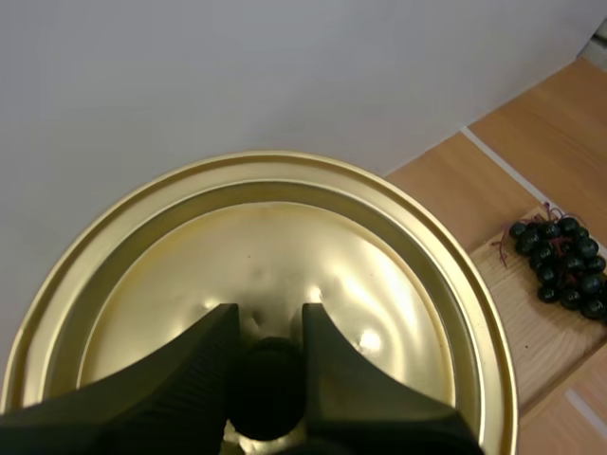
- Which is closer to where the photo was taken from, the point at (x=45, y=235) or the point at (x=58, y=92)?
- The point at (x=58, y=92)
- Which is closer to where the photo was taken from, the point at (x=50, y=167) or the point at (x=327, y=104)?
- The point at (x=50, y=167)
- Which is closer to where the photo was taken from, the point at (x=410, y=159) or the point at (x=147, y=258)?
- The point at (x=147, y=258)
